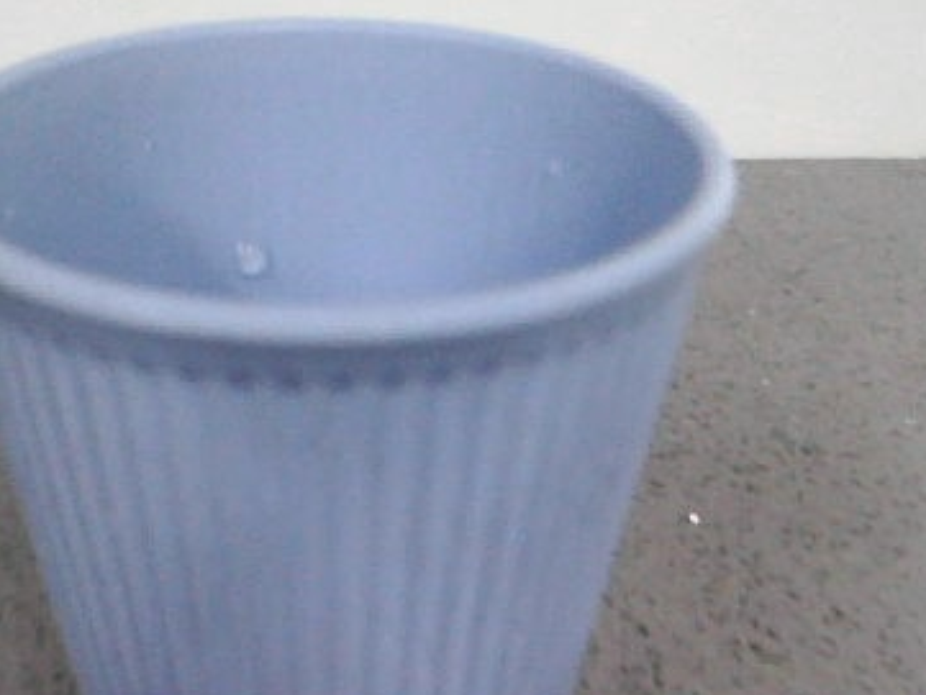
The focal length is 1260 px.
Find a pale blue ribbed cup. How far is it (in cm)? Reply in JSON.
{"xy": [378, 565], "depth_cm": 11.4}
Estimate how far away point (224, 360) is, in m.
0.100
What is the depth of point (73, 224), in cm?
14.8
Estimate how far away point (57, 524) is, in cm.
12.5
